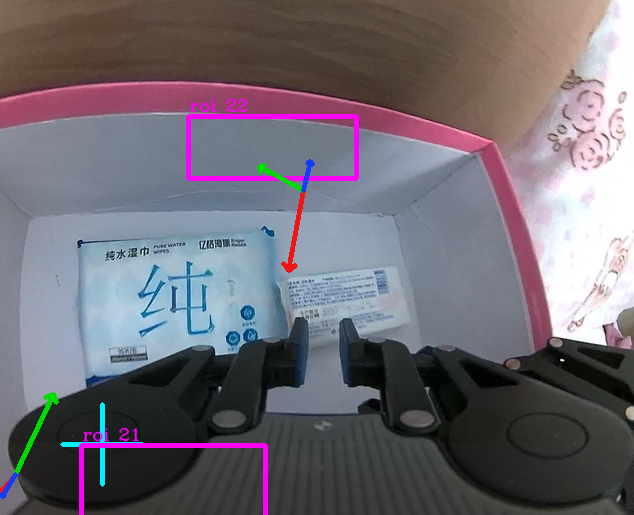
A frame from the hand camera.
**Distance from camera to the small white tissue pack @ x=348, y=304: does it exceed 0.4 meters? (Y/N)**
N

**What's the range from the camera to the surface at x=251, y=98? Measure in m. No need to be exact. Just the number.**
0.11

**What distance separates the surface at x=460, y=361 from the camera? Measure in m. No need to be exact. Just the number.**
0.08

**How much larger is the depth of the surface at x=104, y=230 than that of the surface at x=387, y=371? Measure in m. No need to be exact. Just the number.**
0.08

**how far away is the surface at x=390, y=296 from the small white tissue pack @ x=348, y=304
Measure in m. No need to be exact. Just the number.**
0.03

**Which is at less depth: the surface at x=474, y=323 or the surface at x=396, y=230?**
surface at x=474, y=323

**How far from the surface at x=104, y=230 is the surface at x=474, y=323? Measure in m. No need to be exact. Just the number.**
0.23

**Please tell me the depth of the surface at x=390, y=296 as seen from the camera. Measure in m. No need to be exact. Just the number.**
0.20

